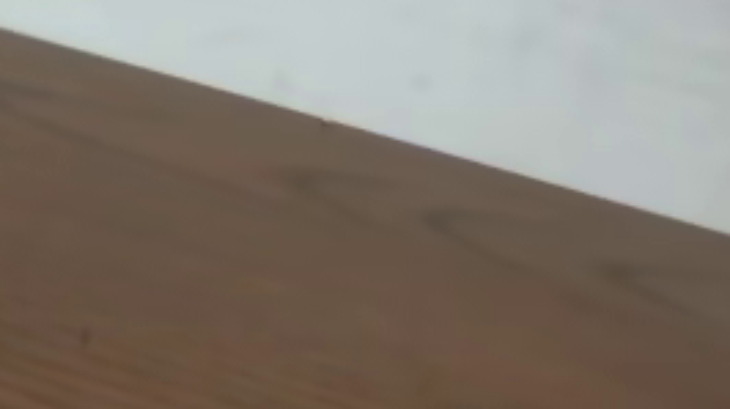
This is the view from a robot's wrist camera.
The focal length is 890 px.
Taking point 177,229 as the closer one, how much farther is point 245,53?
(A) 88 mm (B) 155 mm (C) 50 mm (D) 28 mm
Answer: (B)
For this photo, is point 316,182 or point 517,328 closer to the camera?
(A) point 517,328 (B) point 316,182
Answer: (A)
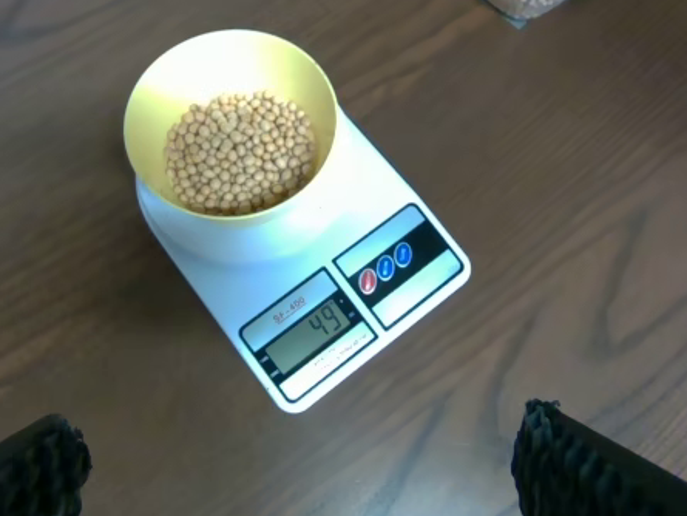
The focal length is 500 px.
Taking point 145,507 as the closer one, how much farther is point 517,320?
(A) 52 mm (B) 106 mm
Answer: (A)
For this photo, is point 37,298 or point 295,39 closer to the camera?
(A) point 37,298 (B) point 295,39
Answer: (A)
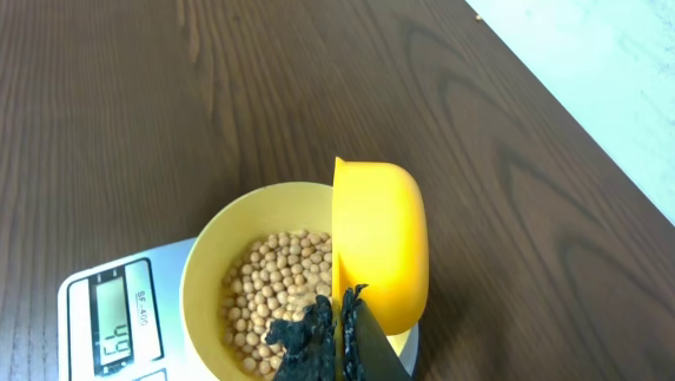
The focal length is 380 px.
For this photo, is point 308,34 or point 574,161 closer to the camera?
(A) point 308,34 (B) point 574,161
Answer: (B)
